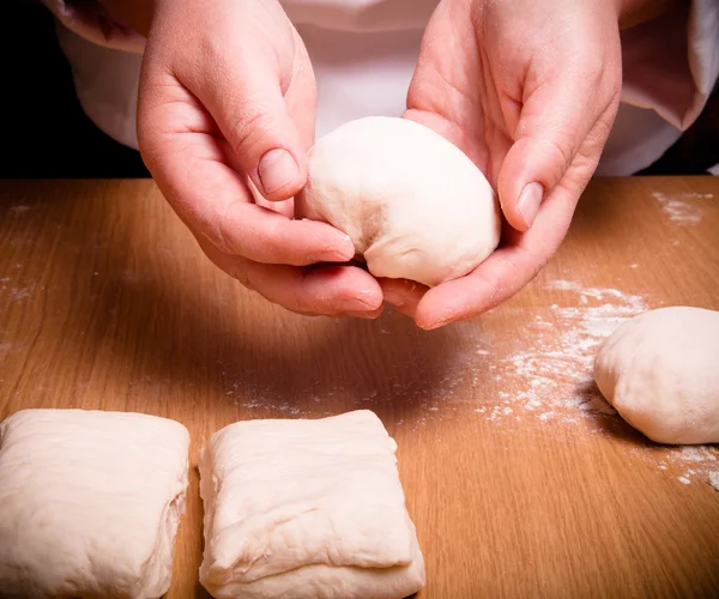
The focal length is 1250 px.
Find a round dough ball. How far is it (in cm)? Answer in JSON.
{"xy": [402, 199], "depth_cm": 43.2}
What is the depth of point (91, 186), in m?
0.60
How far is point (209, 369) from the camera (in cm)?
49.0
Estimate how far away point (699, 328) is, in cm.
46.5
